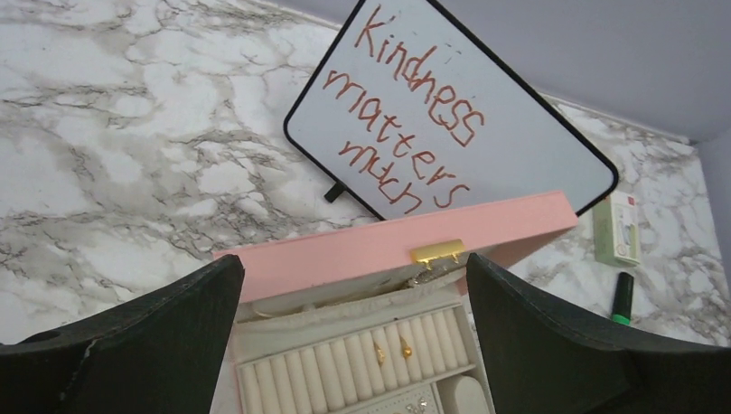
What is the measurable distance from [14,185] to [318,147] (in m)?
0.291

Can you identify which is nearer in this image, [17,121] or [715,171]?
[17,121]

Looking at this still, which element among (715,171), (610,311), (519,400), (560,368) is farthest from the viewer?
(715,171)

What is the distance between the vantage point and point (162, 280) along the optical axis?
386 millimetres

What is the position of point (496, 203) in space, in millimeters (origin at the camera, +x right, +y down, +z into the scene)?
(82, -2, 243)

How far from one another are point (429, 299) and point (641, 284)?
0.426 m

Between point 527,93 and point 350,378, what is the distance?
30.3cm

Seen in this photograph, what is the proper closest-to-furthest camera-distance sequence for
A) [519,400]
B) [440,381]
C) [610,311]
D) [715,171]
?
[519,400], [440,381], [610,311], [715,171]

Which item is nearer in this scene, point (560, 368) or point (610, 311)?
point (560, 368)

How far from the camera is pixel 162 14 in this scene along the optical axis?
1.544 ft

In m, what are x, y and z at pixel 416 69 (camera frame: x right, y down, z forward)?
(0.049, -0.132, 0.376)

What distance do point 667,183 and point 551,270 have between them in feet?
1.123

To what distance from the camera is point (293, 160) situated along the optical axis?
1.539ft

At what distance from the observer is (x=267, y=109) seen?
18.82 inches

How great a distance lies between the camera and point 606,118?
690 mm

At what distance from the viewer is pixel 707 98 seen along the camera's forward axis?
0.650 metres

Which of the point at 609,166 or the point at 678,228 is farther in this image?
the point at 678,228

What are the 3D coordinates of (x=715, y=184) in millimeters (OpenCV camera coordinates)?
(668, -42, 728)

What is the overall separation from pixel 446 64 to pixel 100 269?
14.97 inches

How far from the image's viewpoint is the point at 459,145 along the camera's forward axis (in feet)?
1.289

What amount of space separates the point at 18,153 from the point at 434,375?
0.454 metres

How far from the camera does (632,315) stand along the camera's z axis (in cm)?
57.1

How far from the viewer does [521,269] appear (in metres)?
0.531
